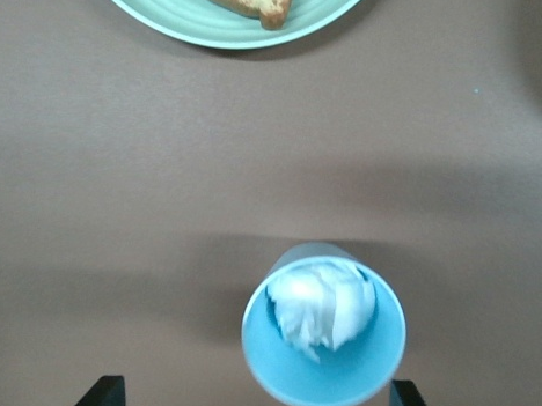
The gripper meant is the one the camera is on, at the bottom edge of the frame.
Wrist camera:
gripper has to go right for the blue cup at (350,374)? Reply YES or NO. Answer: YES
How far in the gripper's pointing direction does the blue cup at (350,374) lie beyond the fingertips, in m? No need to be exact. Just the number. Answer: 0.08
